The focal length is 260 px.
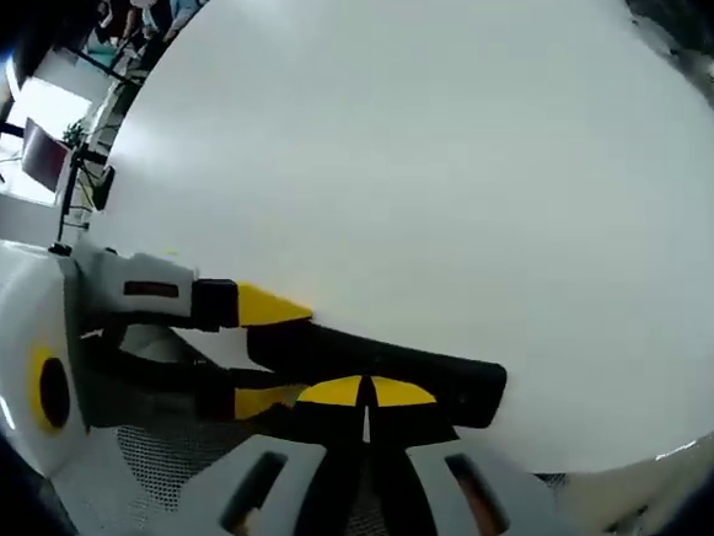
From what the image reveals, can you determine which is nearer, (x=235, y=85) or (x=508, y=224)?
(x=508, y=224)

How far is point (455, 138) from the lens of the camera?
137 millimetres

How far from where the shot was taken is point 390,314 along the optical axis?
140mm

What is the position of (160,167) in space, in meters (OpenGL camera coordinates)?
(-0.256, 0.126, -0.246)

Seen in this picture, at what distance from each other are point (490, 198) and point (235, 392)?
167 mm

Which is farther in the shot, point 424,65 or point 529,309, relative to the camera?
point 424,65

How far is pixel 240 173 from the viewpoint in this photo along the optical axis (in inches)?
7.41

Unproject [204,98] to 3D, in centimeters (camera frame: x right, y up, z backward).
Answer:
(-19.7, 21.2, -23.6)

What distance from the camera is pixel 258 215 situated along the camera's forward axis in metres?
0.17

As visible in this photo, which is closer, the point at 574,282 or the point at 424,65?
the point at 574,282

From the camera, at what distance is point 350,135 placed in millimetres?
159

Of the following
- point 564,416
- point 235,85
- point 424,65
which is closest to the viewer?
point 564,416

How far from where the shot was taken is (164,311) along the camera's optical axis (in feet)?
0.27

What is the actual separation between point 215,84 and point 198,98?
0.108 feet

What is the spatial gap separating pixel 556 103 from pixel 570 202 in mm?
78

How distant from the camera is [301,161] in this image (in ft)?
0.55

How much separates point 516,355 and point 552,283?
45mm

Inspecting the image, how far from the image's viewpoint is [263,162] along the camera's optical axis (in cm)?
18.1

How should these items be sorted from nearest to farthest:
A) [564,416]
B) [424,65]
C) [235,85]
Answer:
[564,416] < [424,65] < [235,85]

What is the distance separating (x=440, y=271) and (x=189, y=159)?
0.886 feet

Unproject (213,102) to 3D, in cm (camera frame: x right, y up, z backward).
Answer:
(-17.3, 19.3, -22.6)

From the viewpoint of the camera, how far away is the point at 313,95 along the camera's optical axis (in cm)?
17.5

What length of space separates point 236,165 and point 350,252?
13.2 centimetres
